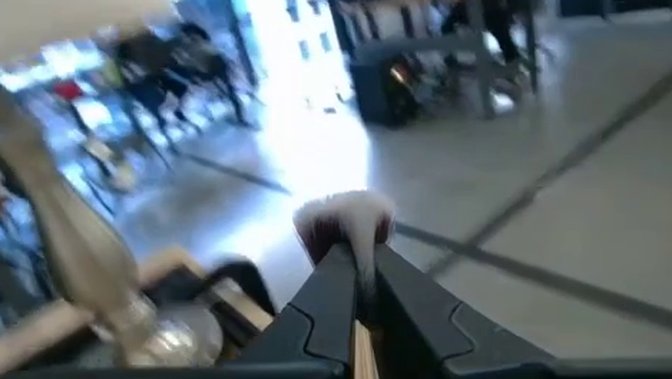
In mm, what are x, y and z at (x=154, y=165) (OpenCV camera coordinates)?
(-1519, -198, 3840)

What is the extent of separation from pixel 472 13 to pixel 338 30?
4.664 ft

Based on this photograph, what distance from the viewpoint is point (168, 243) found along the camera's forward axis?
2.637 m

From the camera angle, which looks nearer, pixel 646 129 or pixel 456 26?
pixel 646 129

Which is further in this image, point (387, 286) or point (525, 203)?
point (525, 203)

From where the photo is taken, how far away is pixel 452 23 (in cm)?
314.8

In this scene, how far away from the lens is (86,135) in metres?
3.562

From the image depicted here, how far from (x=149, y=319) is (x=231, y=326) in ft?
0.233

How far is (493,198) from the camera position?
2.146 m

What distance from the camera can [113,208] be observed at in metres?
3.378

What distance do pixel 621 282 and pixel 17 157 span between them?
5.488ft

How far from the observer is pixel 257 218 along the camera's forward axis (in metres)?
2.616

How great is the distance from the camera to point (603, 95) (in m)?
2.872

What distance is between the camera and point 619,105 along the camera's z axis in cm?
268.7

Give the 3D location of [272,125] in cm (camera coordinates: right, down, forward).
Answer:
(-57.4, -57.9, 421.4)

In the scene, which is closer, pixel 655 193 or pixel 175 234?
pixel 655 193

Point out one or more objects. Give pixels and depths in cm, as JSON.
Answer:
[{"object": "wooden-handled brush", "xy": [344, 227], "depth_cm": 10.9}]

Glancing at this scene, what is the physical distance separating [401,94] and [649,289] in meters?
2.176
